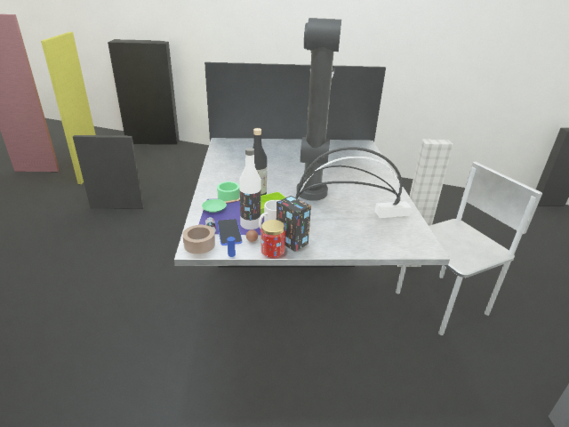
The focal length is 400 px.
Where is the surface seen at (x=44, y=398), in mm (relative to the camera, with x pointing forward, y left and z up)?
(1881, 1128, -872)

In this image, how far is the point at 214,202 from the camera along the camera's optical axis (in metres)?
1.622

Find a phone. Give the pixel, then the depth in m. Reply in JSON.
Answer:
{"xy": [228, 230], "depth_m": 1.452}

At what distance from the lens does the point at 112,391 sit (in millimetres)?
1924

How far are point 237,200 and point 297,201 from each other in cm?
38.1

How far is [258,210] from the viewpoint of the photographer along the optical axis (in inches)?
57.22

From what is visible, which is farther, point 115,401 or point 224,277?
point 224,277

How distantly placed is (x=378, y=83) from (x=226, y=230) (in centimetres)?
126.5

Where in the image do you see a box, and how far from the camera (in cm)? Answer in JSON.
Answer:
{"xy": [294, 221], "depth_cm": 131.4}

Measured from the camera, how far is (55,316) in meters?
2.324

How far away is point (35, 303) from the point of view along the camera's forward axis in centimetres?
240.3

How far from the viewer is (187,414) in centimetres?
183.7

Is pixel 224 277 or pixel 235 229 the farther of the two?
pixel 224 277

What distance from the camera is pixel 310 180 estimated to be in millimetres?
1664

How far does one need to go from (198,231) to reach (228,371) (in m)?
0.981

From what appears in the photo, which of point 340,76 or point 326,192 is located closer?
point 326,192

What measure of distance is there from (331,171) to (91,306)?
64.92 inches

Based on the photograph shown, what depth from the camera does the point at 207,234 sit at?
140.1cm

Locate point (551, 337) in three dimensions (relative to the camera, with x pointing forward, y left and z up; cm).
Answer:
(231.3, -154.6, -71.8)

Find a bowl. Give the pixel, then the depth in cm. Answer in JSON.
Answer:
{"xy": [213, 205], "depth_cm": 161.0}
